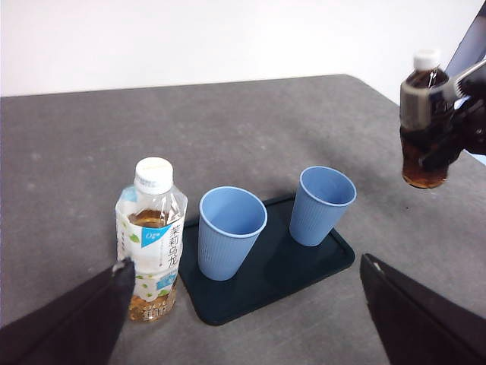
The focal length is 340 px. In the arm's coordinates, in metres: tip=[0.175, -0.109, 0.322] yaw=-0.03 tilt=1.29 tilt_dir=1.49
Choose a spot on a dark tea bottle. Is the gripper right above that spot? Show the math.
Dark tea bottle: at (421, 122)
Spot straight below the gripper: below the image
Error right in the image: about 0.239 m
Error up in the image: about 0.323 m
Image right, in the arm's axes = (cos(yaw), sin(yaw)) = (cos(-0.03), sin(-0.03)) = (1.000, -0.030)
Image up, in the arm's axes = (-sin(yaw), cos(yaw)) = (0.030, 1.000)
Move = error right * image right + error up * image up = 0.239 * (1.000, -0.030) + 0.323 * (0.030, 1.000) = (0.249, 0.316) m
Target = tip + move = (0.175, -0.109) + (0.249, 0.316) = (0.424, 0.207) m
Length of the move = sqrt(0.249^2 + 0.316^2) = 0.402 m
Lined up (within 0.02 m)? 0.402 >= 0.02, so no
